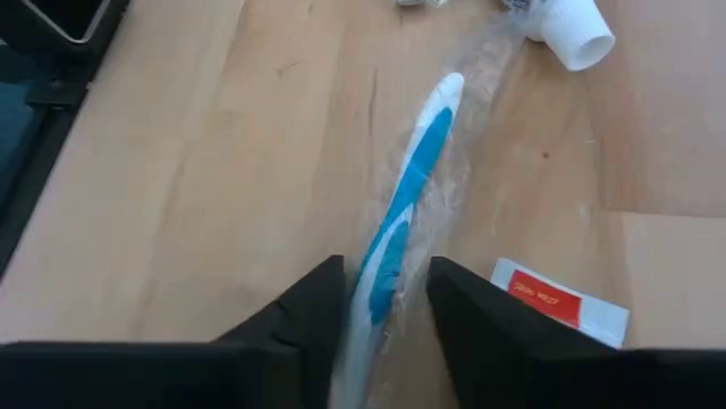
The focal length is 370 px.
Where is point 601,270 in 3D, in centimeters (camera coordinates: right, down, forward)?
(6.9, 1.8, 10.5)

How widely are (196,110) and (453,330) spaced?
12.0 centimetres

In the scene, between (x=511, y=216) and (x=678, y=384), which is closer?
(x=678, y=384)

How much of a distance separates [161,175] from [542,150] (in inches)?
5.19

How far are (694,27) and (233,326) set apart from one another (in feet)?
0.61

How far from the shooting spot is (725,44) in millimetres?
126

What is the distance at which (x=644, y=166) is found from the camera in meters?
0.11

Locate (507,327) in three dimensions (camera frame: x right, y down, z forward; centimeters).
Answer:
(2.6, 2.1, 6.4)

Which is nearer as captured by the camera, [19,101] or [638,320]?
[638,320]

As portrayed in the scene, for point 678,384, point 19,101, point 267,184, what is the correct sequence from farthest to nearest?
1. point 19,101
2. point 267,184
3. point 678,384

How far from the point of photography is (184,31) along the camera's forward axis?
6.13 inches

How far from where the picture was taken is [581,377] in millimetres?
44

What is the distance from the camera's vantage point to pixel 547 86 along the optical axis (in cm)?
12.8

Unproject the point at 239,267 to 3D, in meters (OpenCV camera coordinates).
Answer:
(-0.038, 0.019, 0.117)

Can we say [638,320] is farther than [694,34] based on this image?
No

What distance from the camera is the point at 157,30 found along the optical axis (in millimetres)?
158

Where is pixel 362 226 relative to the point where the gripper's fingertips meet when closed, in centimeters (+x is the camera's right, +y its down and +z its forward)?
(-1.0, -1.2, 0.8)

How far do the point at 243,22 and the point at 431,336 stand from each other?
5.60 inches

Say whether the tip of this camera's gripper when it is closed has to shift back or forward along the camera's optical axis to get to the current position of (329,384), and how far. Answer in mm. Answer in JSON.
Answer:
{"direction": "back", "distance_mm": 25}

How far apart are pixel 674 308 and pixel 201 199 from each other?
0.481 ft

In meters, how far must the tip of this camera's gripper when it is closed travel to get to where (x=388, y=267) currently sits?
0.003

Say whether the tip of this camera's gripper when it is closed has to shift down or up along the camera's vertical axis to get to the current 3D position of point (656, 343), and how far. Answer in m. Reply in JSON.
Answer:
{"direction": "down", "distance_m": 0.018}

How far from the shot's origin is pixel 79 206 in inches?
5.17

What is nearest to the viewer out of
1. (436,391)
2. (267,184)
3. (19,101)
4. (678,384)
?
(678,384)

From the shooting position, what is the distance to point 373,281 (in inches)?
4.17

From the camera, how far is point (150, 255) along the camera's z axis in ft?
0.40

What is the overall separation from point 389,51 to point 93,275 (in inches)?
5.14
